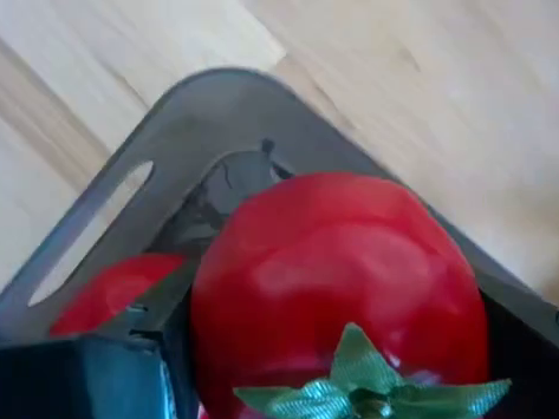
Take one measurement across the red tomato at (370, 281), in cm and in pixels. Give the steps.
Actual size ≈ 5.6 cm
Opposite edges: (191, 313), (468, 265)
Apparent size = √((468 − 191)² + (313 − 265)²) = 281 px
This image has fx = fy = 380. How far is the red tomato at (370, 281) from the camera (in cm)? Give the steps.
Distance = focal length × actual size ÷ apparent size = 380 × 5.6 ÷ 281 = 7.6 cm
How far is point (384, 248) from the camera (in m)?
0.07
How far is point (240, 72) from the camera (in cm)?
18.6
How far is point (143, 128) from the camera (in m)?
0.18
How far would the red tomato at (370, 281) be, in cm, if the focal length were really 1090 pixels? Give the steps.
Distance = focal length × actual size ÷ apparent size = 1090 × 5.6 ÷ 281 = 21.7 cm
